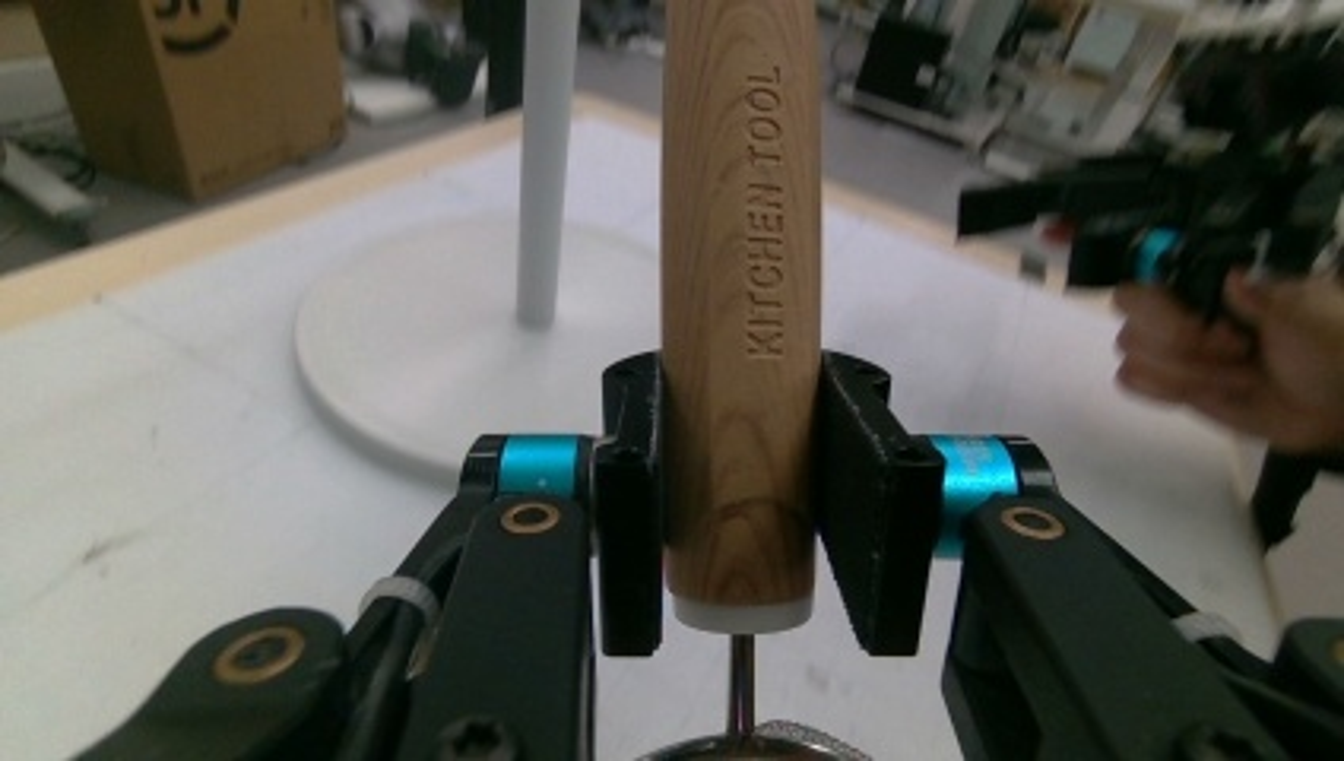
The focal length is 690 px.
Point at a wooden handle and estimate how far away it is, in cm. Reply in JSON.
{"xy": [740, 80], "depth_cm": 8.3}
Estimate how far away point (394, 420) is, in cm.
26.8
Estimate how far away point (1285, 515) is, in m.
0.332
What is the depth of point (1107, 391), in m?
0.409
